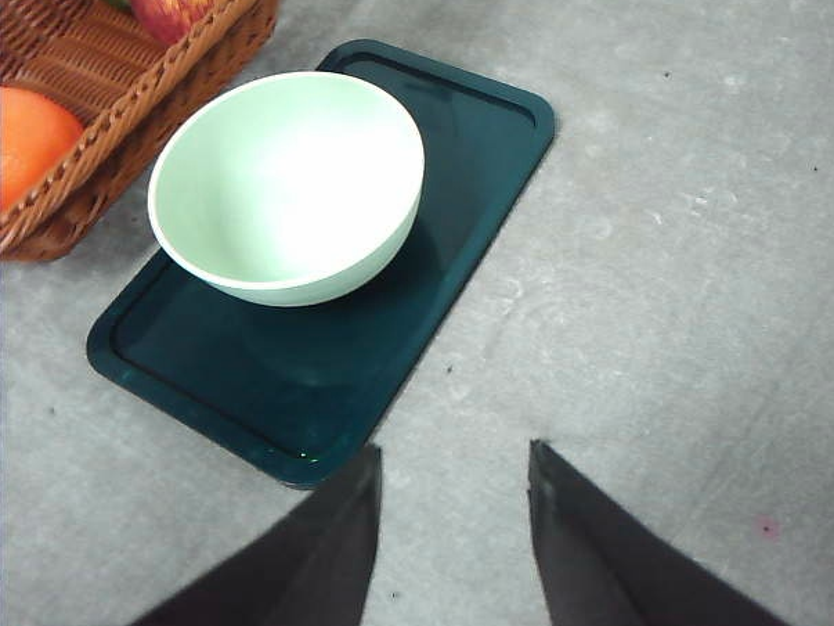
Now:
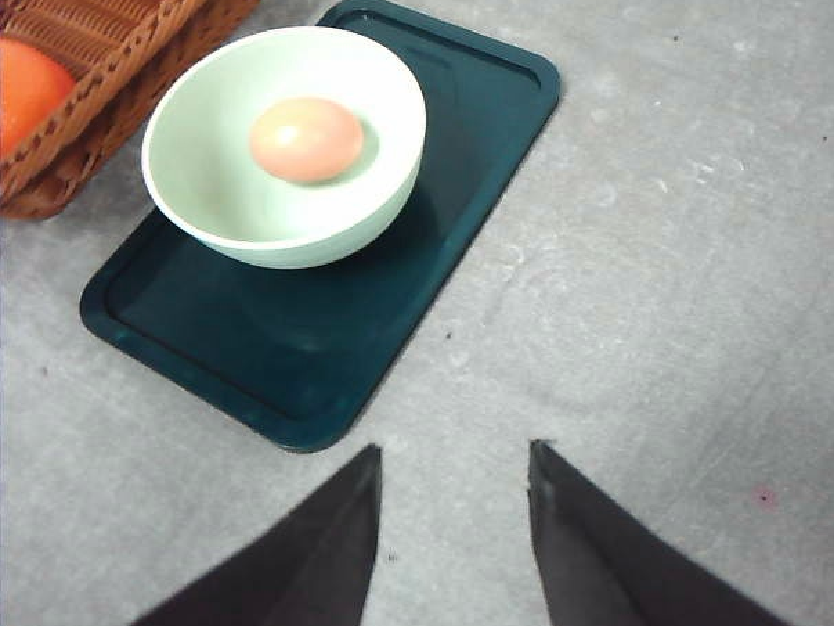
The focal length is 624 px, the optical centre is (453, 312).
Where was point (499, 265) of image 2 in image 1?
[499, 298]
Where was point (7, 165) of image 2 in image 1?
[17, 210]
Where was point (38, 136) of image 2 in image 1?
[47, 181]
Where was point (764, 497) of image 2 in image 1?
[766, 528]
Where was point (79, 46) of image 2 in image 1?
[87, 92]
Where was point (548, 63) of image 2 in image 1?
[543, 100]
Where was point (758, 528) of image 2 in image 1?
[762, 559]
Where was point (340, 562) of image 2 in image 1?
on the gripper
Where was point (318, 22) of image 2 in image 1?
[319, 66]
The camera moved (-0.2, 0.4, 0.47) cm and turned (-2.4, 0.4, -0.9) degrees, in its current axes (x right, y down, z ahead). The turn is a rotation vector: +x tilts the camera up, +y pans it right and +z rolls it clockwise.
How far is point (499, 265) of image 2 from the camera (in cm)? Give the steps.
Same point in image 1: (499, 298)
Lens distortion: small
With the camera's turn undone = (499, 298) rotated by (2.4, -0.4, 0.9) degrees = (495, 273)
Disparity in y = 273 - 265 = 8 px, too small to triangulate
Depth by eye ~ 32.9 cm
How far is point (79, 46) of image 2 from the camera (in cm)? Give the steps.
Same point in image 1: (87, 92)
Lens distortion: small
With the camera's turn undone = (87, 92) rotated by (2.4, -0.4, 0.9) degrees = (79, 55)
Disparity in y = 55 - 46 = 9 px, too small to triangulate
Depth by eye ~ 40.7 cm
